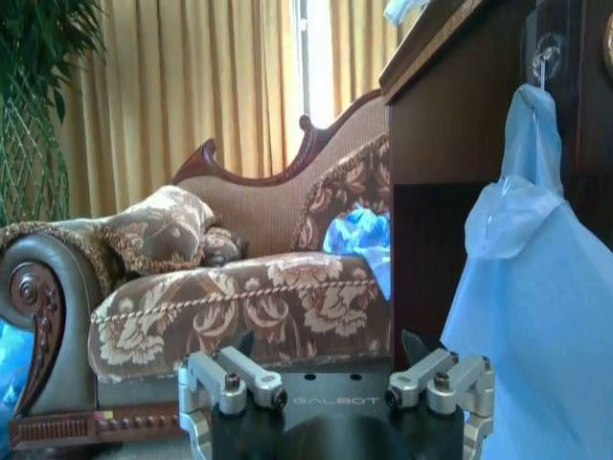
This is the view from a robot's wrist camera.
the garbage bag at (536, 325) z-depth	0.7 ft
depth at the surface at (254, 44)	7.7 ft
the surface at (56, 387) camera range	3.2 ft
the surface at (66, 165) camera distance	7.4 ft
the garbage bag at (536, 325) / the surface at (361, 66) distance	7.9 ft
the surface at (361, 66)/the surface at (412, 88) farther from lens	the surface at (361, 66)
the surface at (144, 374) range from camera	3.0 ft
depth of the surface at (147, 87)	7.8 ft
